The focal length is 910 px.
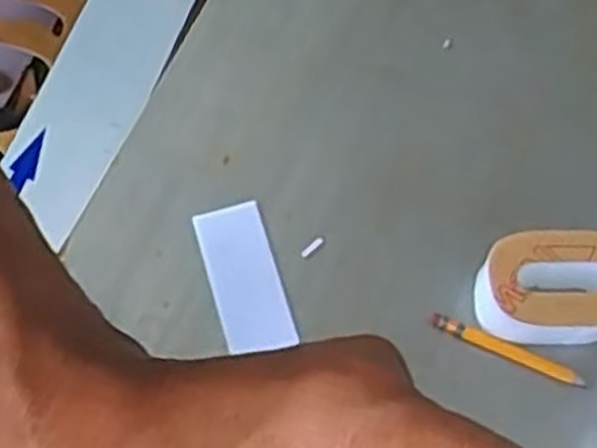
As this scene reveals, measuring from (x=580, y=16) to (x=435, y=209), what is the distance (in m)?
0.185

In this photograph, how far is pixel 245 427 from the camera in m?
0.209

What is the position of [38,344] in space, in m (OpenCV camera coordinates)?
(-0.068, 0.031, 0.241)

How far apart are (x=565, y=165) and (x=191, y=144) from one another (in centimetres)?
23.1

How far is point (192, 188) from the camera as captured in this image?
54.3 cm

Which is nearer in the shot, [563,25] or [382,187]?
[382,187]

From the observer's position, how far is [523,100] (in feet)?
1.895

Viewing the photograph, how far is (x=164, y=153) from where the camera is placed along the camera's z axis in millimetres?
549

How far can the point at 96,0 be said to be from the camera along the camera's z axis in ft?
4.828

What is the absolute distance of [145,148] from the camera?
1.798 feet

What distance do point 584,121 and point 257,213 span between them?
218mm

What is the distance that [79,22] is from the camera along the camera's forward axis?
147.8 centimetres

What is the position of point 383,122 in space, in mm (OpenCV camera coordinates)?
(54, -64, 567)

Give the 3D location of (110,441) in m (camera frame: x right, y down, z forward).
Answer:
(-0.044, 0.051, 0.218)

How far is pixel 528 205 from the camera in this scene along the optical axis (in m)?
0.545

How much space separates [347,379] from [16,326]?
9.2 cm

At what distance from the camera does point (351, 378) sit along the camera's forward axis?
21.0cm

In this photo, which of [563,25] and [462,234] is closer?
[462,234]

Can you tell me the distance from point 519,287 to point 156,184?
8.54 inches

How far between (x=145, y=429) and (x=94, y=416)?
0.051 ft
